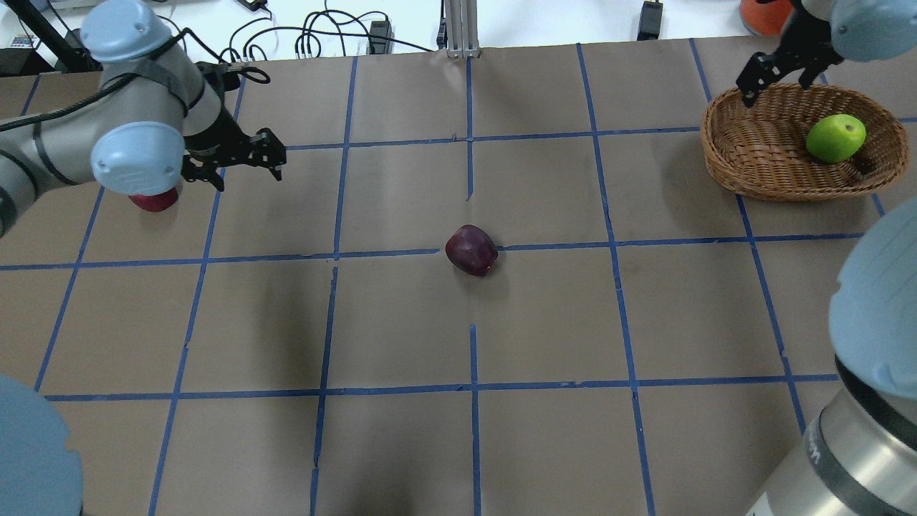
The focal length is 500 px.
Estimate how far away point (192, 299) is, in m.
0.871
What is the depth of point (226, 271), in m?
0.898
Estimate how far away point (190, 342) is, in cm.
84.0
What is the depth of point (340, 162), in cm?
98.0
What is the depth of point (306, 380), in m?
0.804
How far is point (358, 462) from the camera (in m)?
0.749
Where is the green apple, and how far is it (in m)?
(839, 137), 0.844 m
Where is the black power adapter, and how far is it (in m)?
(650, 17), 1.158 m
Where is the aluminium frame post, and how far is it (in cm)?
(462, 38), 102.2 cm
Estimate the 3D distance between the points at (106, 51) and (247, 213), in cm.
46.8
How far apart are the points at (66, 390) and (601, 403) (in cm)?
86.6
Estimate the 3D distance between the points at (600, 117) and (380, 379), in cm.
64.7
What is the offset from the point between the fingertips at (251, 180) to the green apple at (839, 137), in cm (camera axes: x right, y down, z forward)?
97.1, -8.0, 5.0
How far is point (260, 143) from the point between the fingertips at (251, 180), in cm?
10.6
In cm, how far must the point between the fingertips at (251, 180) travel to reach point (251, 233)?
16.1
